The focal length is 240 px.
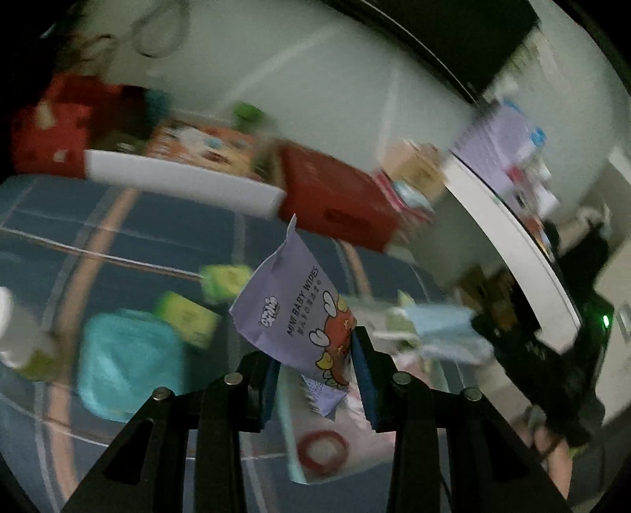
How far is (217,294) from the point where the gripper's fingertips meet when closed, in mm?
175

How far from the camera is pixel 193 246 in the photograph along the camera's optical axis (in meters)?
0.310

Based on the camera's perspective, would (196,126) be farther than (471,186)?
No

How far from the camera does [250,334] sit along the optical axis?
80 millimetres

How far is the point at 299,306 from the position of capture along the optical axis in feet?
0.329

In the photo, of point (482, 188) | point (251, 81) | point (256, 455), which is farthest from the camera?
point (482, 188)

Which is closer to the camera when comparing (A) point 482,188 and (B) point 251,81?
(B) point 251,81

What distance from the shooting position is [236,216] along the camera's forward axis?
0.395m

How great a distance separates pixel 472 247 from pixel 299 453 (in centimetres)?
163.5

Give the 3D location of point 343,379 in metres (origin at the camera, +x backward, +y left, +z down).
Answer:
(-0.114, -0.015, 0.055)

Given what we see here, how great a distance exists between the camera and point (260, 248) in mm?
377

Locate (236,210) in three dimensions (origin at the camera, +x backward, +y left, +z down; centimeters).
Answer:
(-44.2, 15.0, -11.6)

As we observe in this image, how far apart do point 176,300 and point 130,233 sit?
0.139 m

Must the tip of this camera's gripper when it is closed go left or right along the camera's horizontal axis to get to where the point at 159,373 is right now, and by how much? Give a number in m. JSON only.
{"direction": "left", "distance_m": 0.106}

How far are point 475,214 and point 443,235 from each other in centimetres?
57.4

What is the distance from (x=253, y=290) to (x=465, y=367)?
552mm

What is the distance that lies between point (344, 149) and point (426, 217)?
1.172 ft

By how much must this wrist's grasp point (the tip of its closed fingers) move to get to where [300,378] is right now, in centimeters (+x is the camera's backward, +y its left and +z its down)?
(-13.9, 1.6, 9.4)

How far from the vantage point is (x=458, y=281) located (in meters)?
1.705

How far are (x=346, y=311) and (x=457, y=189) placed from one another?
826 mm

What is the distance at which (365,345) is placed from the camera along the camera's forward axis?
10.5 cm

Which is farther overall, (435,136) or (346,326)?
(435,136)

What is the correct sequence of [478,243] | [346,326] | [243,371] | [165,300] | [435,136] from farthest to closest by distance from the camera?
1. [478,243]
2. [435,136]
3. [165,300]
4. [346,326]
5. [243,371]

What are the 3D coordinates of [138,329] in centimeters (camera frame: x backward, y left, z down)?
(-13.9, 12.8, 4.3)

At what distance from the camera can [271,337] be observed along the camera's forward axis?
87 millimetres

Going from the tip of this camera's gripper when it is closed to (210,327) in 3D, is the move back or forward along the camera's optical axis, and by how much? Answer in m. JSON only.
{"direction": "forward", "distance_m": 0.102}

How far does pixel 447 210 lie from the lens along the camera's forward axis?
3.438 ft
